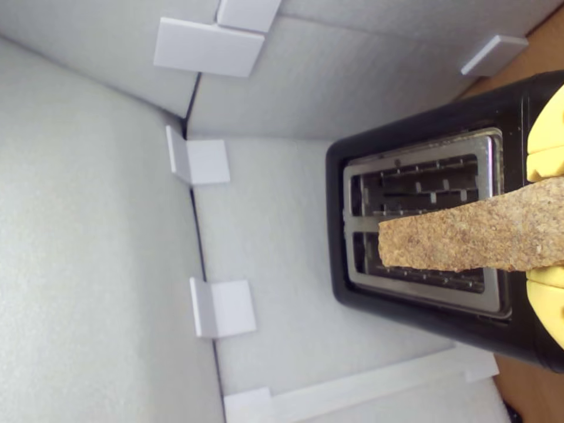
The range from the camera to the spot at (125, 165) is 20.8 in.
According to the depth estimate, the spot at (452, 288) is 16.4 in from the camera.
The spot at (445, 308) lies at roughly 17.0 in from the camera.
